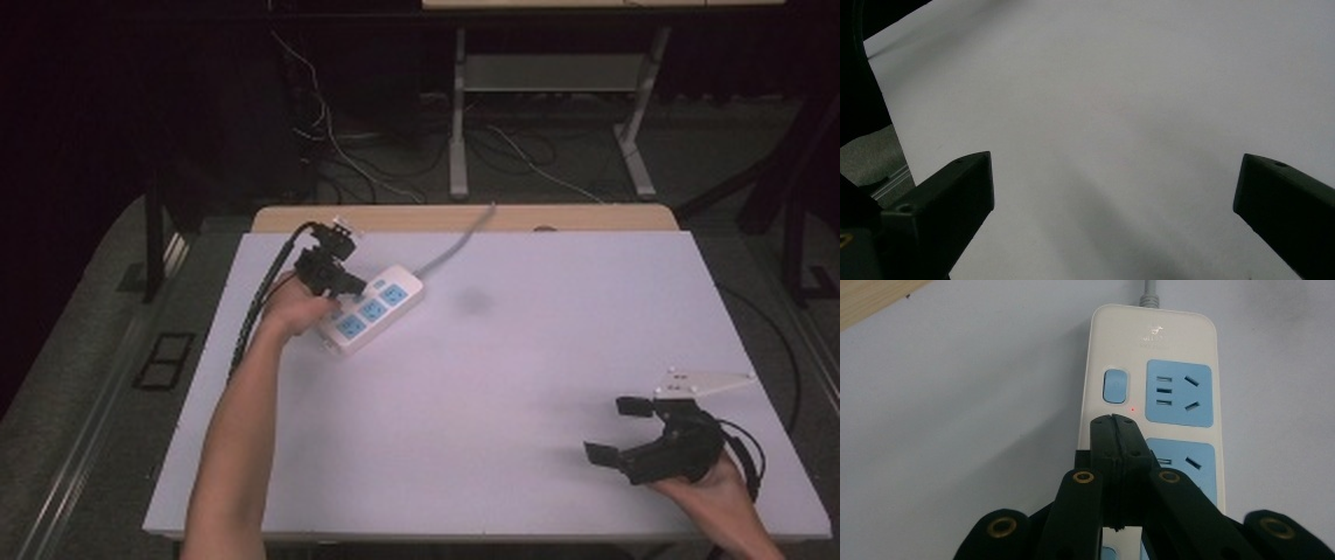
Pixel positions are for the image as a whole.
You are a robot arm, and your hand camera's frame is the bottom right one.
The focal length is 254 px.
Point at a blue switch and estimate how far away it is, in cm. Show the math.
Location: (1114, 385)
Edges: (1104, 386), (1126, 386)
Apparent span = 1126 - 1104 = 22 px
Real span ~ 1.1 cm
Depth = focal length * real span / apparent span = 254 * 1.1 / 22 = 12.7 cm
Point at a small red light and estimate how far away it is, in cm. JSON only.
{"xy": [1132, 409], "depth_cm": 12.4}
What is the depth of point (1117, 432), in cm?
8.9
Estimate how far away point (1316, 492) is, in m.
0.148
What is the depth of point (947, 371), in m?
0.157
